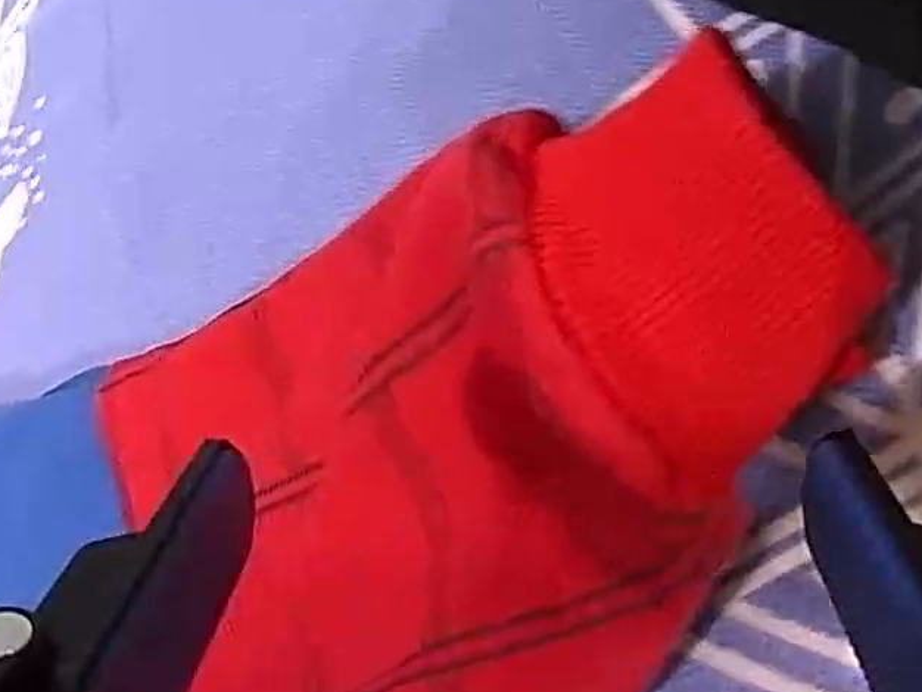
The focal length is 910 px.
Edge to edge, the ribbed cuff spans 0.044 meters.
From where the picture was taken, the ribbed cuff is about 0.136 meters away.
